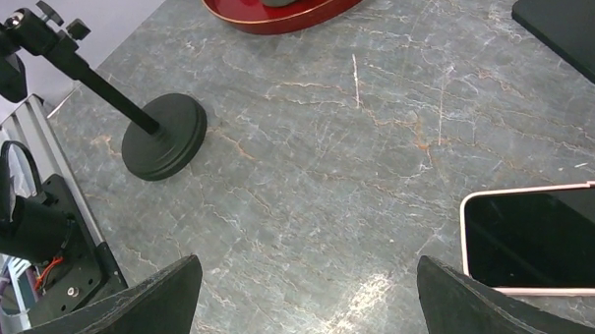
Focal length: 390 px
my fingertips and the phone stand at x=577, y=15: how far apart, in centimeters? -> 33.1 centimeters away.
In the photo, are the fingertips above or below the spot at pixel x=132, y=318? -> In the photo, the fingertips are above the spot at pixel x=132, y=318.
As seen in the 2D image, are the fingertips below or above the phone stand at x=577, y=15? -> The fingertips appear below the phone stand at x=577, y=15 in the 2D image.
